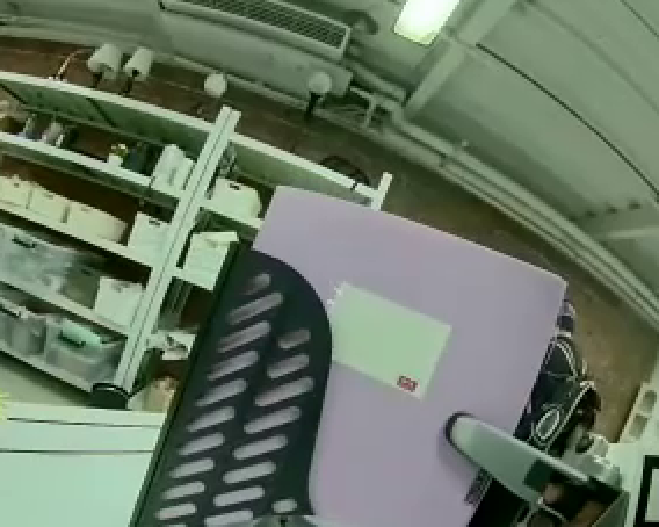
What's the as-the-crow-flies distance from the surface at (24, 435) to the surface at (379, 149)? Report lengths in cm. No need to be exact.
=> 303 centimetres.
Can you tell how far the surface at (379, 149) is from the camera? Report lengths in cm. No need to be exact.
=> 299 centimetres.
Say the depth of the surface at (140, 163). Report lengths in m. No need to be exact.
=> 2.05 metres.
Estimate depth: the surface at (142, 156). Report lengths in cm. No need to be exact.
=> 205 centimetres.
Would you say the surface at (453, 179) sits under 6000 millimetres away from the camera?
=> Yep.
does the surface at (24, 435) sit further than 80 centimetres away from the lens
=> Nope.
